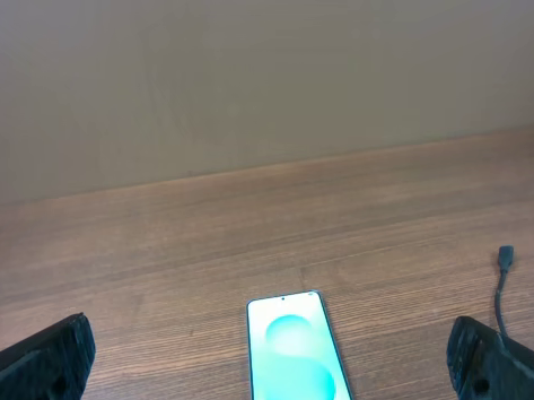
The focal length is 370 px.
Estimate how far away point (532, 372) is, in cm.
6.6
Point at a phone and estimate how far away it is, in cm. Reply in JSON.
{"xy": [296, 366], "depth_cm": 27.7}
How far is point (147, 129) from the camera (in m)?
0.572
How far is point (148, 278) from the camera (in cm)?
39.7
